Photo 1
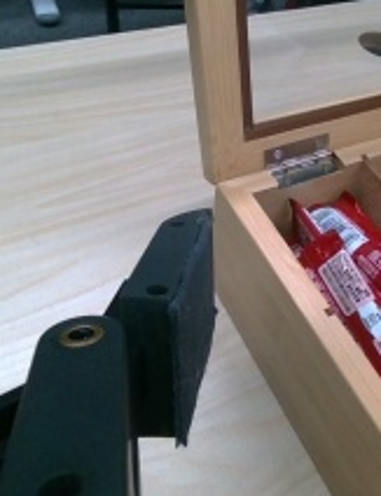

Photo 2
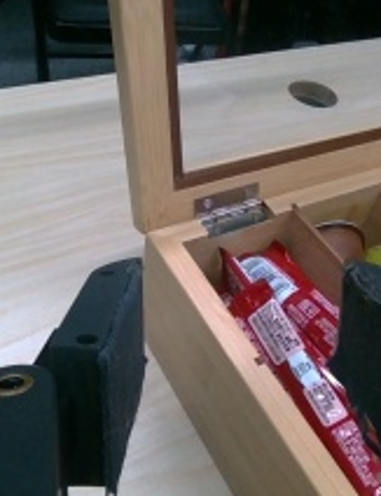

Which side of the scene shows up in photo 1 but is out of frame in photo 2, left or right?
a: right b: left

b

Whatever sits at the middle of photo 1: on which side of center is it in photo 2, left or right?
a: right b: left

b

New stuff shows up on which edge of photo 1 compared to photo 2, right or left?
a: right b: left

b

